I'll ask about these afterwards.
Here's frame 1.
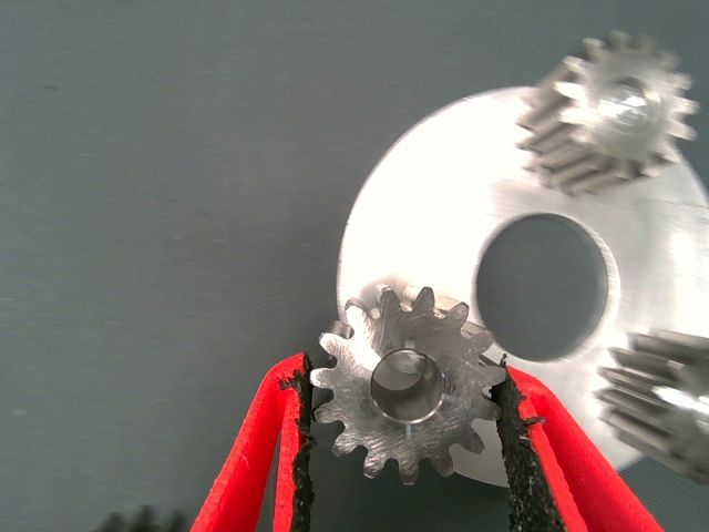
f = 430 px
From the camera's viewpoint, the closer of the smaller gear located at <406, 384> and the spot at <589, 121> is the smaller gear located at <406, 384>.
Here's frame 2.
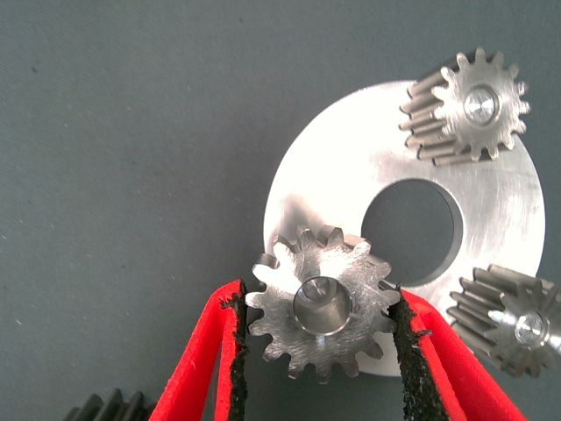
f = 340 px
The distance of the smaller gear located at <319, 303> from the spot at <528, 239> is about 0.134 metres.
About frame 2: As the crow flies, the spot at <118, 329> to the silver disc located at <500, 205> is 0.188 metres.
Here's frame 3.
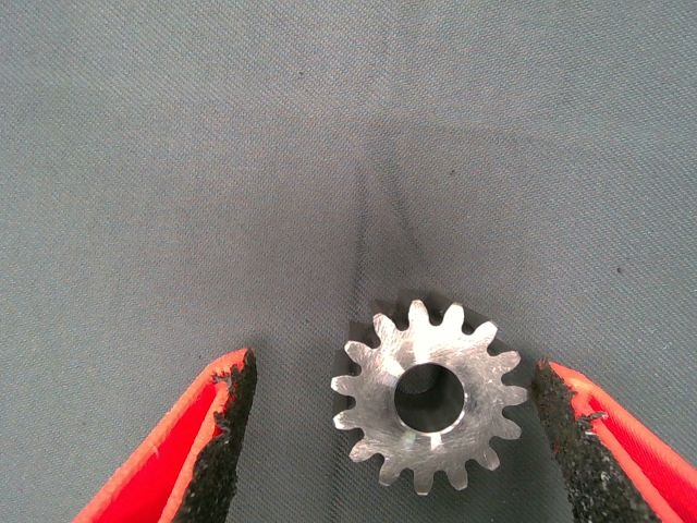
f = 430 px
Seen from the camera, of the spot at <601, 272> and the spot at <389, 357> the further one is the spot at <601, 272>.
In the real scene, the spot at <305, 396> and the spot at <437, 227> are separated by 0.058 metres, point to point.
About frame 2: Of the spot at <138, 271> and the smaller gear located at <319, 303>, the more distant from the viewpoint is the spot at <138, 271>.
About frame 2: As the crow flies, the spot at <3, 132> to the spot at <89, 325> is 0.089 metres.
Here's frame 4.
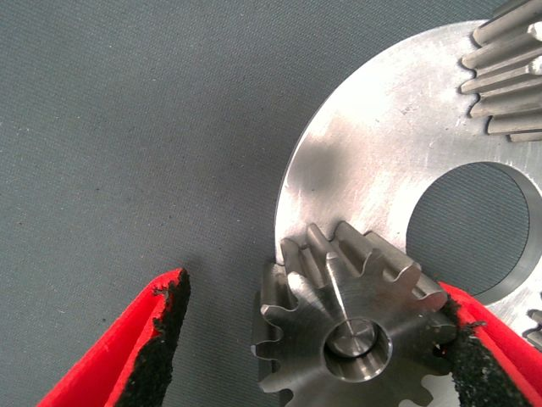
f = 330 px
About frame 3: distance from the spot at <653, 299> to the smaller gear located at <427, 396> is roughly 0.068 metres
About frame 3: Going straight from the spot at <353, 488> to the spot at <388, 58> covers 0.117 metres.
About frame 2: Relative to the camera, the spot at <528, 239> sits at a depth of 0.169 metres.
